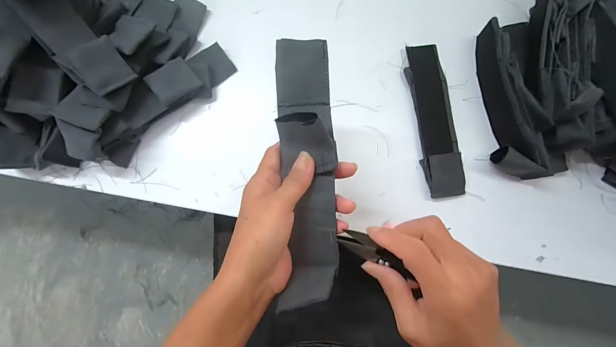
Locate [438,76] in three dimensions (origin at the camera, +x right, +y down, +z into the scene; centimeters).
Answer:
(17.2, -12.6, 37.2)

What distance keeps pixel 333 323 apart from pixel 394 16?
1.317 feet

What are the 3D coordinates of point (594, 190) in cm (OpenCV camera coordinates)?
(36.8, 2.2, 36.4)

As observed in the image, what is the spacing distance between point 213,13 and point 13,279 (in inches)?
56.89

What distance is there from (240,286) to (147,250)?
1138mm

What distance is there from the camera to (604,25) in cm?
34.0

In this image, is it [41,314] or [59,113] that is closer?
[59,113]

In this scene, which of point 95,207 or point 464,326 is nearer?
point 464,326

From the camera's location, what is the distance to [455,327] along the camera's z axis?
17.7cm

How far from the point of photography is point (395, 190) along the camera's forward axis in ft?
1.18

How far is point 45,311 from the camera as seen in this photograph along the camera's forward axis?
1129mm

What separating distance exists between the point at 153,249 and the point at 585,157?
128.1 centimetres

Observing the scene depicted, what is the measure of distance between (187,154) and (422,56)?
1.081ft

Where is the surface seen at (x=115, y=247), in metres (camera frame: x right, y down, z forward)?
(-0.768, 0.295, 1.134)

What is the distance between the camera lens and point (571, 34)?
1.080 feet

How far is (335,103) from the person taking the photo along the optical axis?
1.229 feet

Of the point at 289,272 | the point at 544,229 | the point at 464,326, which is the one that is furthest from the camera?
the point at 544,229

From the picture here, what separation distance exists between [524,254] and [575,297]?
1.28 metres

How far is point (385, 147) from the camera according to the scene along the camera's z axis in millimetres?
366

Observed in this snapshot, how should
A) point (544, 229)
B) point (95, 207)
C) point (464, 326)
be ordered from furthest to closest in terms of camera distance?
1. point (95, 207)
2. point (544, 229)
3. point (464, 326)

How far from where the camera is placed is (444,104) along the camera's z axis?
368 millimetres

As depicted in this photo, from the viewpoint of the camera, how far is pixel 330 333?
321 mm

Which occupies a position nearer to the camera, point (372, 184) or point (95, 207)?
point (372, 184)
